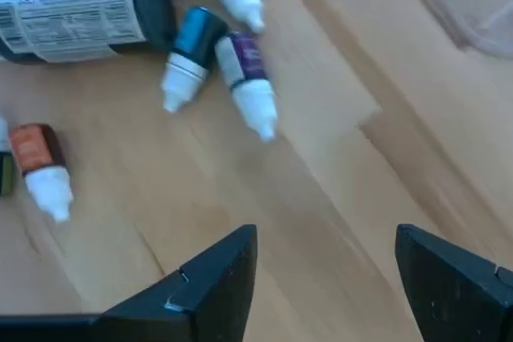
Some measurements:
Can you estimate how long the small white-capped bottle at pixel x=39, y=157 is? Measure in meters. -> 0.049 metres
Let me know the depth of the small white-capped bottle at pixel x=39, y=157. Measure in meters. -> 0.163 metres
